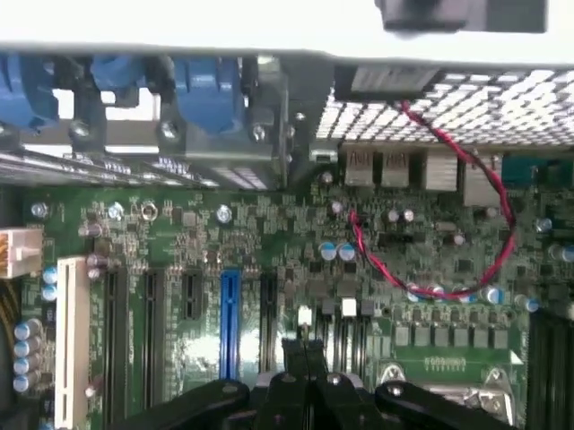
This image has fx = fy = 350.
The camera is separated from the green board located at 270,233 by 19.0 cm.
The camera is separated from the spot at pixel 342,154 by 16.9 cm.
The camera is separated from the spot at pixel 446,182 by 16.0 cm.
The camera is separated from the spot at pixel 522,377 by 18.8 cm.
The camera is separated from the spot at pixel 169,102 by 7.8 cm.
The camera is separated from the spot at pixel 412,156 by 17.1 cm.
